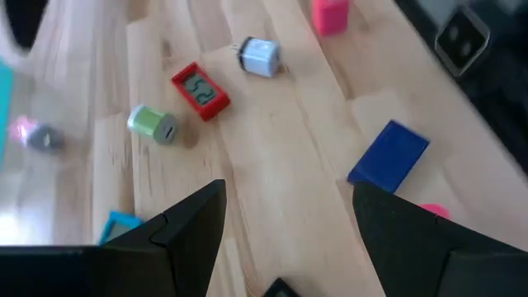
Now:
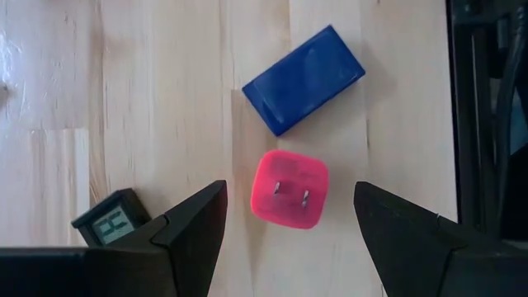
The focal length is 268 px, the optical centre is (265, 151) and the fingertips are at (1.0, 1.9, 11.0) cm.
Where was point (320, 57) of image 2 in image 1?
[394, 141]
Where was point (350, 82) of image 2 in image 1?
[422, 150]
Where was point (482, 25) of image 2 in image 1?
[491, 95]
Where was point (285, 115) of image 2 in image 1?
[386, 184]
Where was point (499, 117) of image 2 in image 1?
out of view
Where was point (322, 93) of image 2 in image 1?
[406, 163]
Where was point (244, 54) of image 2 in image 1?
[336, 155]
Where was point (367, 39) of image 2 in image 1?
[417, 122]
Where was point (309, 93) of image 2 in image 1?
[397, 165]
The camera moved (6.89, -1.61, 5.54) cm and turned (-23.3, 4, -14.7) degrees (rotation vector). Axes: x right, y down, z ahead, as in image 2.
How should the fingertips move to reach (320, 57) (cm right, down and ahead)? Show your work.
Match in image 1: (394, 141)
Lens distortion: small
Corrected for the turn = (394, 141) rotated by (23.3, -4, 14.7) degrees = (393, 61)
Disparity in x = 393 − 320 = 73 px
Pixels from centre = 393 − 265 = 128 px
Depth = (focal length × move right − pixels from centre × move ahead) / disparity = (268 × 6.89 − 128 × 5.54) / 73 = (1846.52 − 709.12) / 73 = 1137.4 / 73 = 15.6 cm
Right of the camera = (x − centre x) × depth / focal length = (320 − 265) × 15.6 / 268 = 3.2 cm
Down from the camera = (y − centre y) × depth / focal length = (57 − 151) × 15.6 / 268 = -5.5 cm
From the fingertips = (right, down, depth) − fingertips = (3.2, -5.5, 15.6) − (1.0, 1.9, 11.0) = (2.2, -7.4, 4.6) cm
Is that point where the fingertips would close? no
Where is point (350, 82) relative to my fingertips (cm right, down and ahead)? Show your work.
Match in image 1: (422, 150)
Lens distortion: small
Corrected for the turn = (422, 150) rotated by (23.3, -4, 14.7) degrees = (415, 78)
Disparity in x = 415 − 350 = 65 px
Pixels from centre = 415 − 265 = 150 px
Depth = (focal length × move right − pixels from centre × move ahead) / disparity = (268 × 6.89 − 150 × 5.54) / 65 = (1846.52 − 831) / 65 = 1015.52 / 65 = 15.6 cm
Right of the camera = (x − centre x) × depth / focal length = (350 − 265) × 15.6 / 268 = 4.9 cm
Down from the camera = (y − centre y) × depth / focal length = (82 − 151) × 15.6 / 268 = -4.0 cm
From the fingertips = (right, down, depth) − fingertips = (4.9, -4.0, 15.6) − (1.0, 1.9, 11.0) = (3.9, -5.9, 4.6) cm
Is that point where the fingertips would close? no
